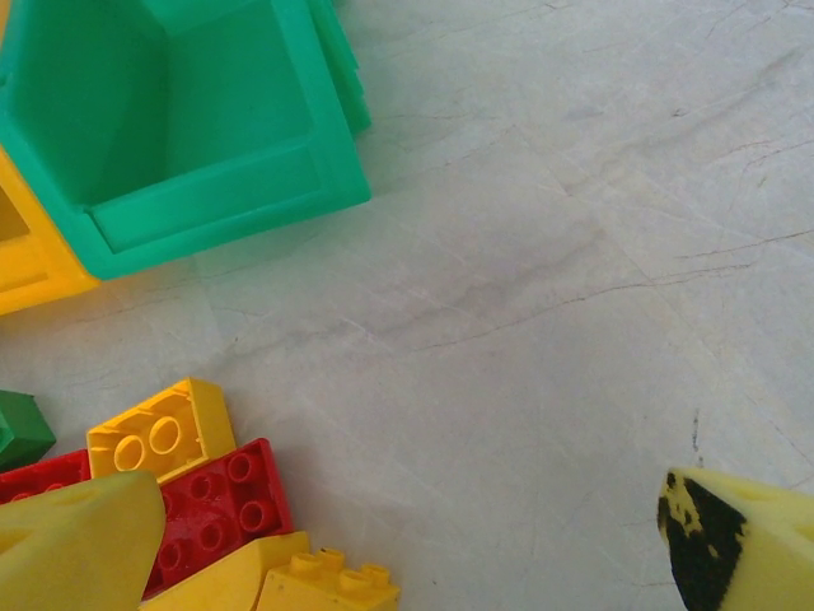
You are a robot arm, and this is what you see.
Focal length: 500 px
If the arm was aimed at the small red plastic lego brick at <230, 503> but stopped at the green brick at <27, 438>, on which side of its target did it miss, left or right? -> left
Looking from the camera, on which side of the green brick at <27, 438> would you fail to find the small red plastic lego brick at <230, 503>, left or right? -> left
